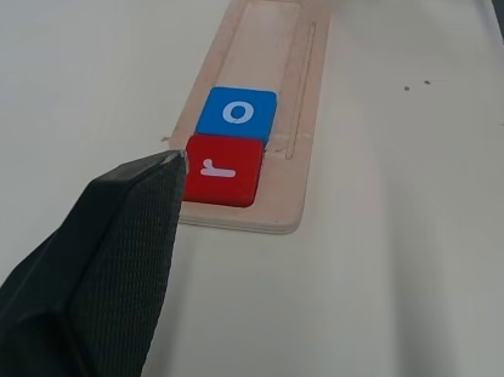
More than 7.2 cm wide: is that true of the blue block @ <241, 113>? Nope.
